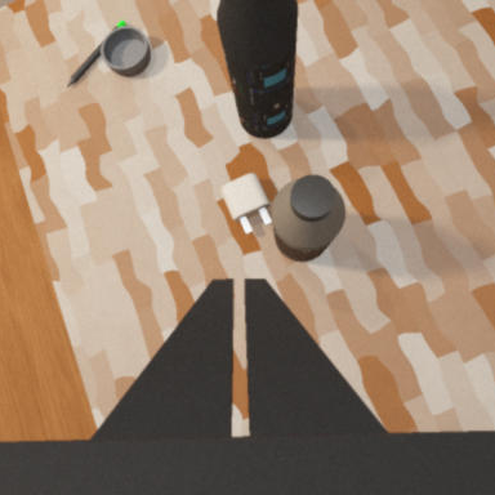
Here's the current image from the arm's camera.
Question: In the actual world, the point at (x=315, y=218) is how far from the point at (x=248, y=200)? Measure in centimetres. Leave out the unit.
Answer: 13.1

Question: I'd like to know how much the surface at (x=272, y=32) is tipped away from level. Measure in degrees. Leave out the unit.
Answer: 66

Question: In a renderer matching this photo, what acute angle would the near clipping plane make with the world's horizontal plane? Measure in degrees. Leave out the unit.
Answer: 11

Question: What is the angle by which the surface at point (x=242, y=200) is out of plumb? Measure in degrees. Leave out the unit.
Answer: 90

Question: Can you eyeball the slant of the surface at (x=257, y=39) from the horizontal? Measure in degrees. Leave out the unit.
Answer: 66

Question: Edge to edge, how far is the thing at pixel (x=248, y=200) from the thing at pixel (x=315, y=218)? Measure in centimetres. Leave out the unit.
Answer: 0.5

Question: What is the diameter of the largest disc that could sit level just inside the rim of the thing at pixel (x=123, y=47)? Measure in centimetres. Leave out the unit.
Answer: 5.1

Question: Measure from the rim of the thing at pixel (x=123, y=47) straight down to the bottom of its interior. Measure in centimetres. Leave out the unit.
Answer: 1.5

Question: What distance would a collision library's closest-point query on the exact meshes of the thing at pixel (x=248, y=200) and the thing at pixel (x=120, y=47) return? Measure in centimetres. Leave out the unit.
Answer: 18.2

